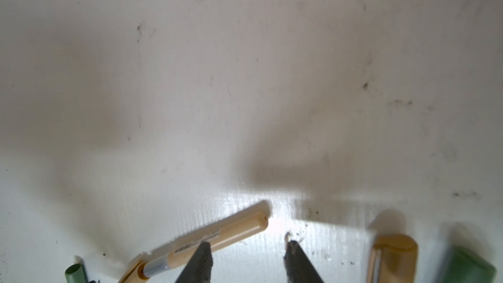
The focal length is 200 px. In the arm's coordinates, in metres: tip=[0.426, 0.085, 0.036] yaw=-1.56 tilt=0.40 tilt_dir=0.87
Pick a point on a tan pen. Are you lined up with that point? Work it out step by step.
Tan pen: at (225, 232)
Spot straight below the gripper: (257, 225)
Offset right in the picture ≈ -0.021 m
Offset up in the picture ≈ -0.010 m
Picture right, in the arm's axes = (cos(yaw), sin(yaw)) = (cos(-1.56), sin(-1.56)) = (0.011, -1.000)
Picture up, in the arm's axes = (-sin(yaw), cos(yaw)) = (1.000, 0.011)
Move = offset right · picture right + offset up · picture up = -0.021 · (0.011, -1.000) + (-0.010) · (1.000, 0.011) = (-0.010, 0.021) m
New position = tip + move = (0.426, 0.085) + (-0.010, 0.021) = (0.416, 0.106) m
Length of the move = √((-0.010)² + 0.021²) = 0.023 m
Lined up (within 0.02 m)? 0.023 ≥ 0.02, so no
